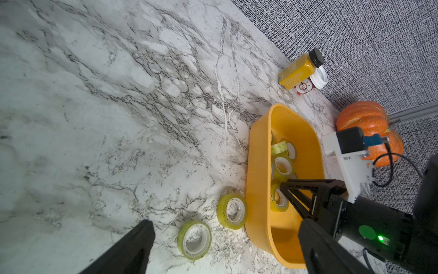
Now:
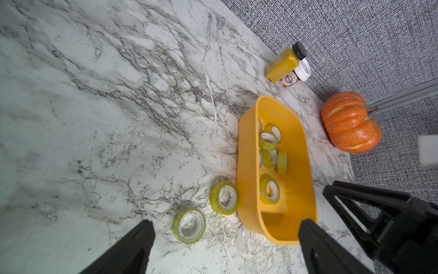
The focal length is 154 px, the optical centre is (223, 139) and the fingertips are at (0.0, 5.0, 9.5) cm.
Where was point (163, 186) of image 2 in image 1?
[169, 195]
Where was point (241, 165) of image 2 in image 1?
[250, 176]
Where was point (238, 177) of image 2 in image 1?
[247, 188]
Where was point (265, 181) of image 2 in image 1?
[276, 194]
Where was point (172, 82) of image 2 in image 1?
[183, 88]
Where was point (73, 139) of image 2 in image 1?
[82, 144]
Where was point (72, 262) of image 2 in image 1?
[73, 273]
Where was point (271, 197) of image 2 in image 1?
[282, 211]
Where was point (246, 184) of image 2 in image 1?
[256, 196]
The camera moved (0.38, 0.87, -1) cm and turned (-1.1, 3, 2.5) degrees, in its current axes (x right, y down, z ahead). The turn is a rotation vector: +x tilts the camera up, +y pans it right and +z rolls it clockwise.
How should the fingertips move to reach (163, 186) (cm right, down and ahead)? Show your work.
In image 1: (169, 195)
Lens distortion: small
With the camera's turn undone = (169, 195) rotated by (1.1, -3, -2.5) degrees = (163, 195)
Parallax in y = 195 − 186 = 9 px, too small to triangulate
Depth ≈ 20.4 cm
Right of the camera ≈ -8.0 cm
Down from the camera ≈ 5.9 cm
From the fingertips = (right, down, depth) − fingertips = (-8.0, 5.9, 20.4) − (0.0, 5.0, 9.5) = (-8.0, 0.9, 10.9) cm
Would closing now pinch that exact spot? no
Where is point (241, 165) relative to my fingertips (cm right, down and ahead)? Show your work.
In image 1: (250, 176)
Lens distortion: small
With the camera's turn undone = (250, 176) rotated by (1.1, -3, -2.5) degrees = (243, 172)
Parallax in y = 172 − 165 = 7 px, too small to triangulate
Depth ≈ 27.0 cm
Right of the camera ≈ 3.1 cm
Down from the camera ≈ 4.3 cm
From the fingertips = (right, down, depth) − fingertips = (3.1, 4.3, 27.0) − (0.0, 5.0, 9.5) = (3.1, -0.7, 17.5) cm
Would closing now pinch that exact spot? no
